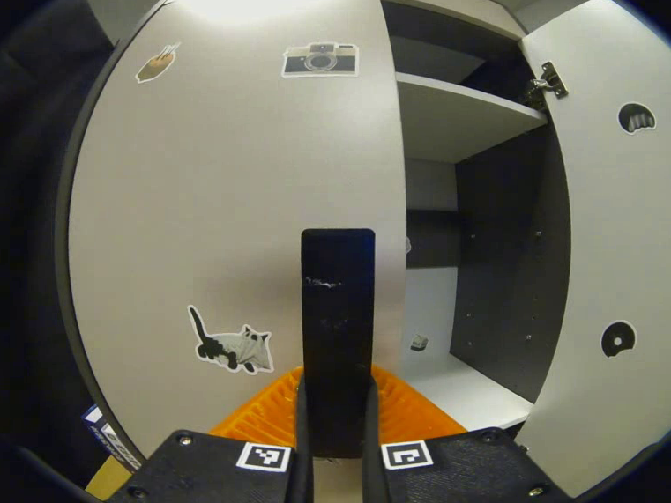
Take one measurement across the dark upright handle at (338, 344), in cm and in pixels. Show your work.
True size ≈ 2.9 cm
Edge pixels: (302, 344), (372, 344)
Size in the image = 372 - 302 = 70 px
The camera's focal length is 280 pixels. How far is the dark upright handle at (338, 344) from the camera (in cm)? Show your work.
Depth = focal length · true size / size in the image = 280 · 2.9 / 70 = 11.6 cm
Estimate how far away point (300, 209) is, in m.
0.156
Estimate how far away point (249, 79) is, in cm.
15.6
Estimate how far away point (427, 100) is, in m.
0.266
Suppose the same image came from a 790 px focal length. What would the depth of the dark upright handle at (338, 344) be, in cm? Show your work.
Depth = focal length · true size / size in the image = 790 · 2.9 / 70 = 32.7 cm
